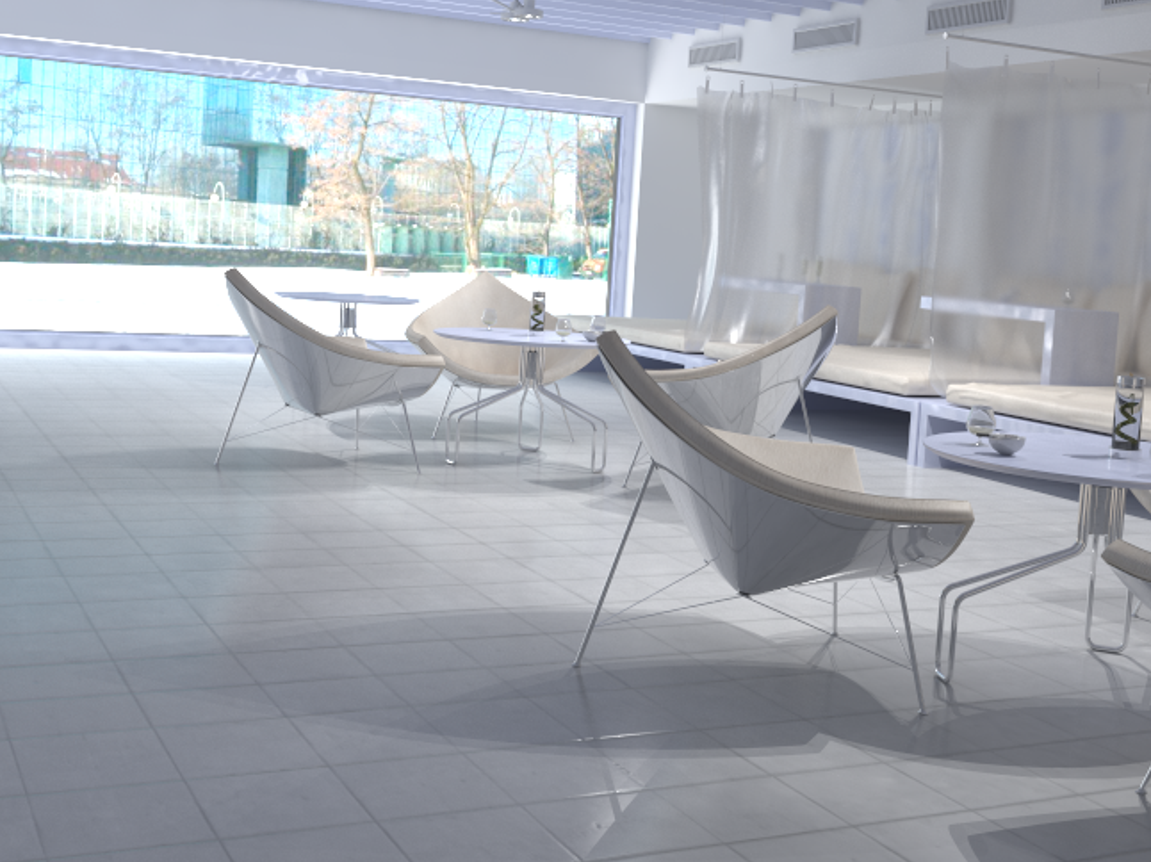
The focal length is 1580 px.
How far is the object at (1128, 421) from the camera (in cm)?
362.0
